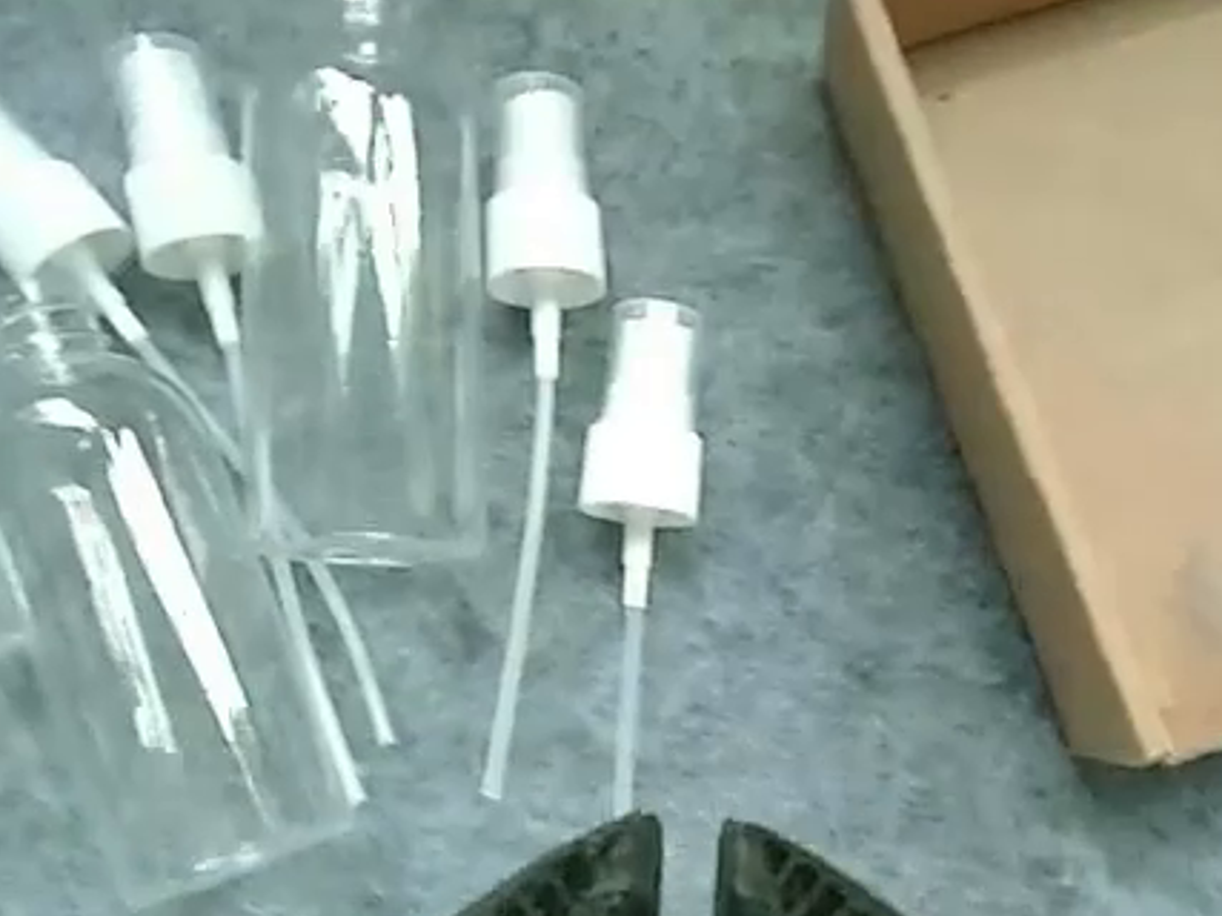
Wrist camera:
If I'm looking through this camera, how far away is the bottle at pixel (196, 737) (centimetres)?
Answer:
Approx. 25.1 cm
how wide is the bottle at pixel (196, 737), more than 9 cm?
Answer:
No
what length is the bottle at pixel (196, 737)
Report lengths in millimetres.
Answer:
Approx. 117 mm
